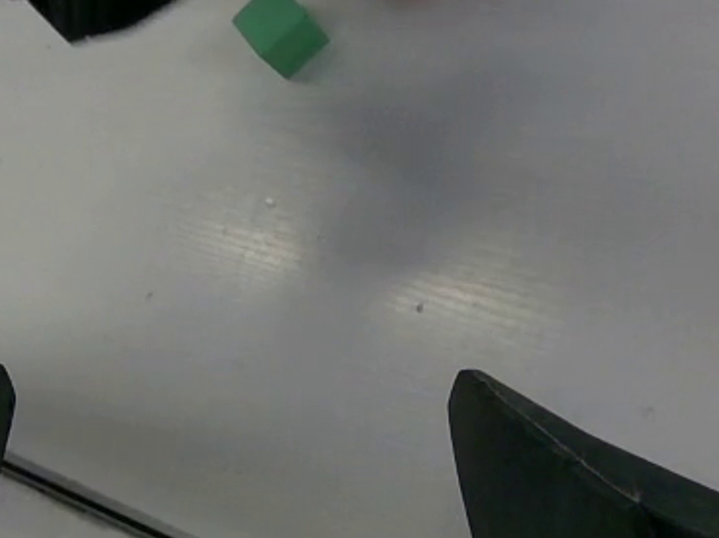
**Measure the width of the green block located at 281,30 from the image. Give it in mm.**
Approx. 40 mm

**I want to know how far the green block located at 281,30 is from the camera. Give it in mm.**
Approx. 363 mm

